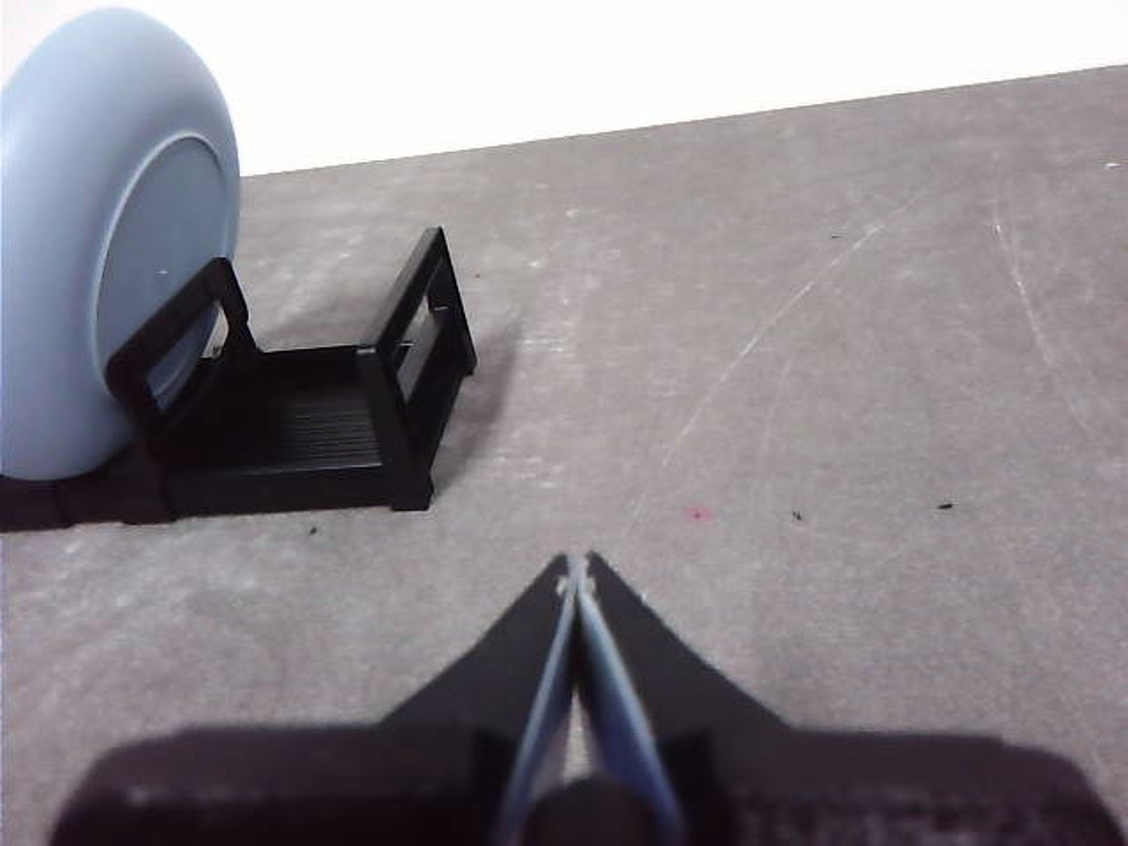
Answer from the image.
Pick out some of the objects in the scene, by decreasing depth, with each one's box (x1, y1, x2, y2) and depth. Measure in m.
1. black dish rack: [0, 227, 476, 531], 0.396 m
2. light blue plate: [0, 9, 240, 479], 0.285 m

